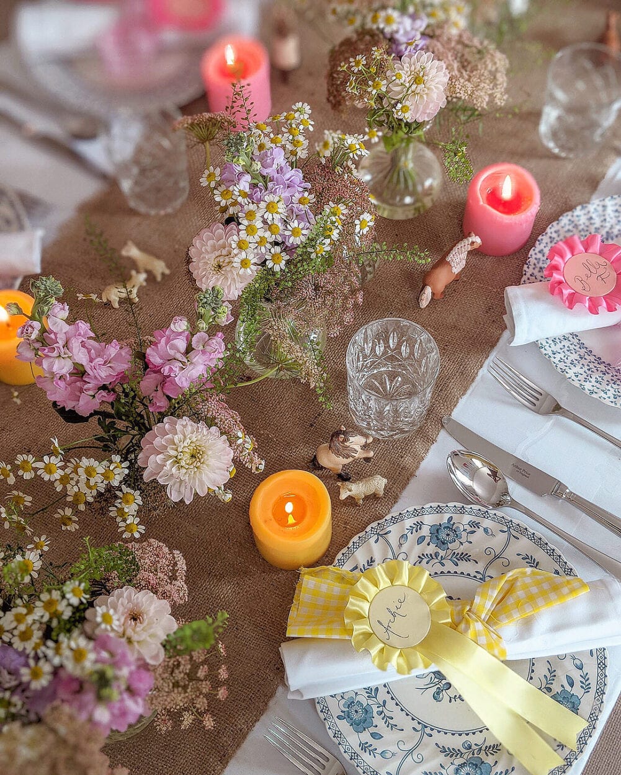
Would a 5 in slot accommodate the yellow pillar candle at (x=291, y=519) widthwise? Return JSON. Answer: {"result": true}
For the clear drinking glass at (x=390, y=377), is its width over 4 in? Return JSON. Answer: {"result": false}
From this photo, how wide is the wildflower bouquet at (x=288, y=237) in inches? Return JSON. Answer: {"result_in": 7.1}
